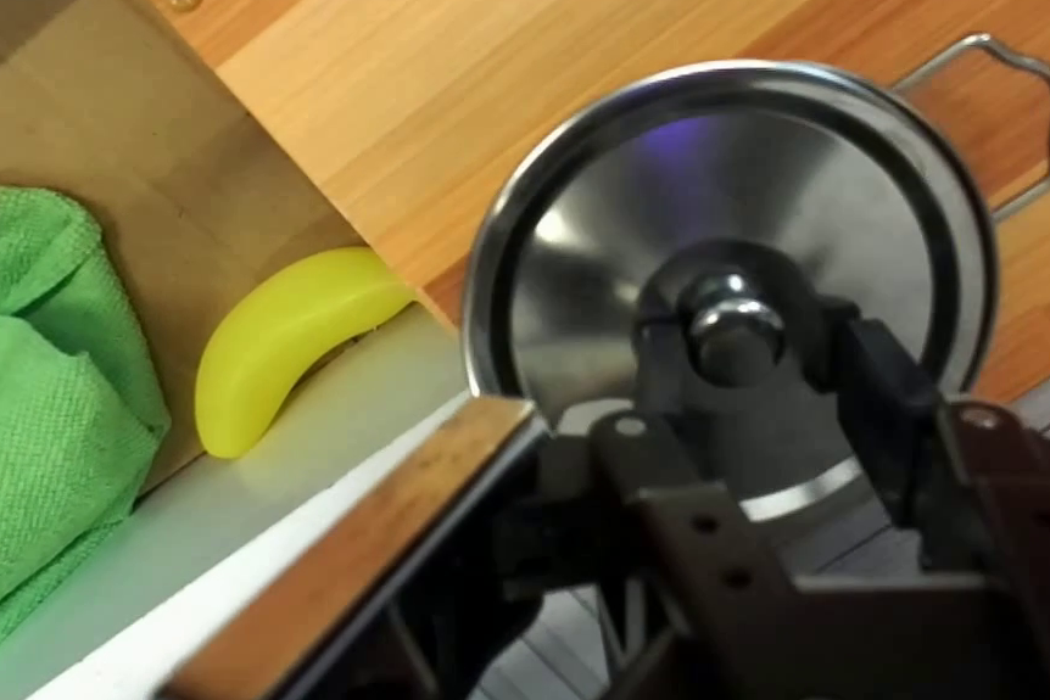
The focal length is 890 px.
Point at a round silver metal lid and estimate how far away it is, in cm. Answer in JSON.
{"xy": [769, 154], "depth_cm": 16.4}
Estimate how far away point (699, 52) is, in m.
0.181
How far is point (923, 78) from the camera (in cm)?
18.6
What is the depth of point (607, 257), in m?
0.169
